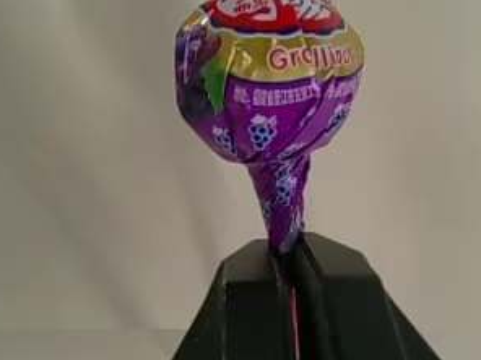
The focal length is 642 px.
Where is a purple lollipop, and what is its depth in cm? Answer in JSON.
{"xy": [267, 75], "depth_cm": 8.1}
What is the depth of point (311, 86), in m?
0.082
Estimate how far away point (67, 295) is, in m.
0.120
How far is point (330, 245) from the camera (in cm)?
8.9
